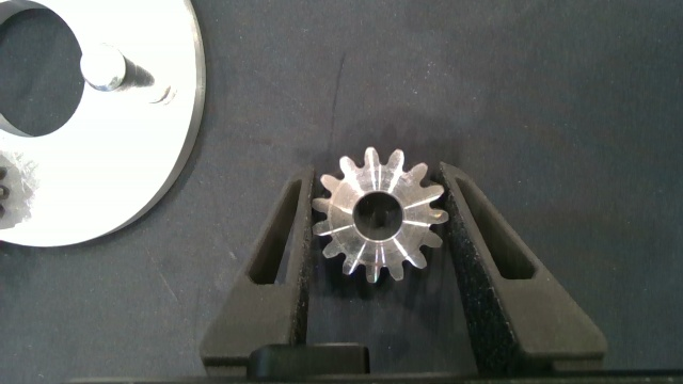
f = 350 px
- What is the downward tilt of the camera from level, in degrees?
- Approx. 80 degrees
